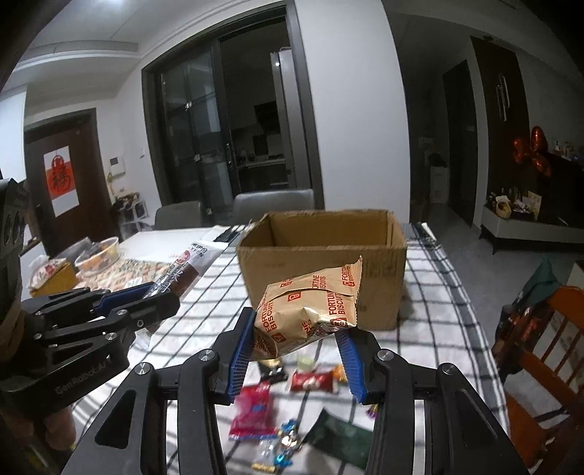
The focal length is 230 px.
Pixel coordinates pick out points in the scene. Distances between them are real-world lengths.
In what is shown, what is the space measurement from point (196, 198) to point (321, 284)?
211.9cm

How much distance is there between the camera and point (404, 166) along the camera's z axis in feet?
4.119

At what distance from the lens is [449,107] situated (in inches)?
85.93

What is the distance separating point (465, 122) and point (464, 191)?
0.943 meters

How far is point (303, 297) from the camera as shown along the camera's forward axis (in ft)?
0.343

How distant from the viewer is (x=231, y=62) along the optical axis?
2.473 metres

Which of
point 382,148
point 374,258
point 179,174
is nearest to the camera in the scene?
point 374,258

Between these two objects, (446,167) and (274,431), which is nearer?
(274,431)

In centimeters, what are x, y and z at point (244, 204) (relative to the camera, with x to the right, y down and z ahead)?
(-21.3, -19.5, 90.7)

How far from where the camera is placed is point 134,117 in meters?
1.520

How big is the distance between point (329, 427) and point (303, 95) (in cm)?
157.2

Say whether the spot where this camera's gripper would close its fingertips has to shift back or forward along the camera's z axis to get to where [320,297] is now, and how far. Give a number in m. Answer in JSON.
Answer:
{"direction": "back", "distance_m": 0.027}

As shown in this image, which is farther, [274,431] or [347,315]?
[274,431]

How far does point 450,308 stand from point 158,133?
2.428m

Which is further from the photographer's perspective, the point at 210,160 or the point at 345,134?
the point at 210,160

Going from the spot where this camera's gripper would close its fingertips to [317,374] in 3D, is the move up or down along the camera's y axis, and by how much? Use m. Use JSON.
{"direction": "down", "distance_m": 0.121}

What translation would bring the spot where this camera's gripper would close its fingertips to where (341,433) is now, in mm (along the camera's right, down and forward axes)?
(50, 164, 55)

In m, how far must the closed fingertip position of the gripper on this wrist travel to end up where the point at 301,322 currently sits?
0.033

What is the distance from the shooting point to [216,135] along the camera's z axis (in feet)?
5.205

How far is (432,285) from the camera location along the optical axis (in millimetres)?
395

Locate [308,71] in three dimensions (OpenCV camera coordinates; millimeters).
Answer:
(81, -1158, 1104)

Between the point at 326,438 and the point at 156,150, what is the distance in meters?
2.360

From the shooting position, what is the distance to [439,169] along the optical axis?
2.757 meters

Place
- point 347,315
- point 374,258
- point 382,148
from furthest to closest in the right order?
point 382,148 → point 374,258 → point 347,315

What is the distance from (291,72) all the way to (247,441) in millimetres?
1838

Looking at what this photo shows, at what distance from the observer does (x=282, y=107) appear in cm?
149.9

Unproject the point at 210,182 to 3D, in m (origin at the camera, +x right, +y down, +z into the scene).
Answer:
(-0.755, -0.608, 1.822)
